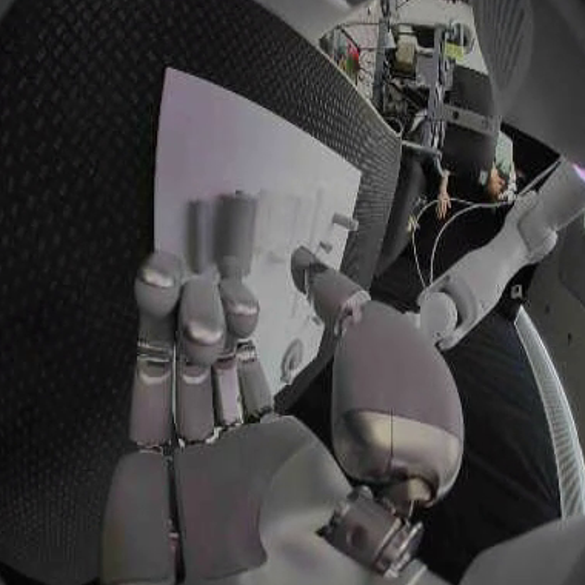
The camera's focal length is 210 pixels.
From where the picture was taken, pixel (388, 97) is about 1111 mm away.
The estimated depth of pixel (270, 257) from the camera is 264 mm.
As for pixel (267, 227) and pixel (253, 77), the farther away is pixel (267, 227).
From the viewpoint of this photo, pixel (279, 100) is 189 mm away.
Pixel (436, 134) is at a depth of 981 mm.
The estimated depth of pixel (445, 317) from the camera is 333 mm.
